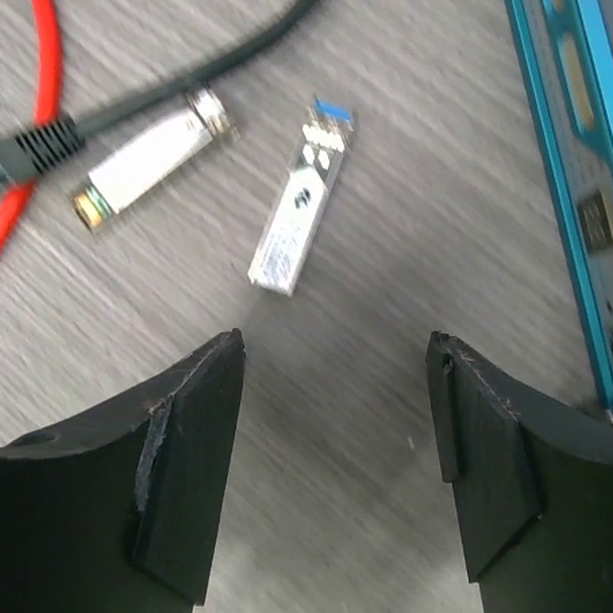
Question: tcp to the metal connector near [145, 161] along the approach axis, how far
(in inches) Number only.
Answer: 1.8

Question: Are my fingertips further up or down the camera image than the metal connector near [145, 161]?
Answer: down

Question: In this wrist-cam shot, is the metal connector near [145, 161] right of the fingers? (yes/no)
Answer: no

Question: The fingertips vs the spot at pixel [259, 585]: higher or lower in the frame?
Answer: higher

